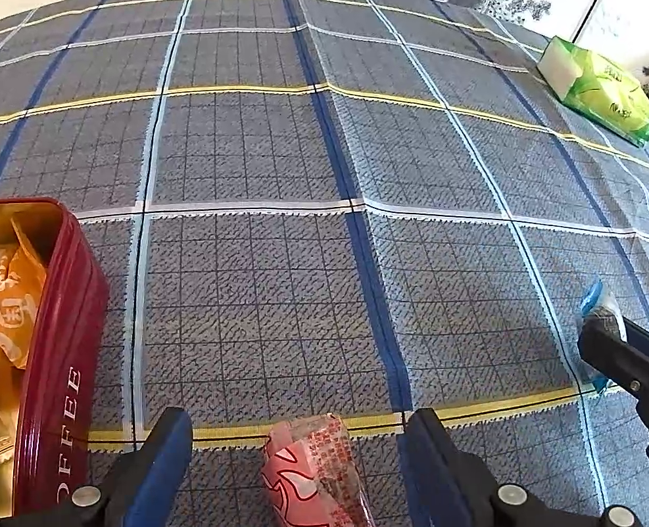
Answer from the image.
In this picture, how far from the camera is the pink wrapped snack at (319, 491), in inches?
around 4.0 inches

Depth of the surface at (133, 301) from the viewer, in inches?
around 6.3 inches

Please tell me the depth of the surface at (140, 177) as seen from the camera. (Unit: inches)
around 7.8 inches

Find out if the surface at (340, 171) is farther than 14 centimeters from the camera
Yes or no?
yes

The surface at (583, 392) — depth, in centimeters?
around 17.3 centimeters

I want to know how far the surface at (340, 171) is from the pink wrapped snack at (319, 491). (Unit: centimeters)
around 16.5 centimeters

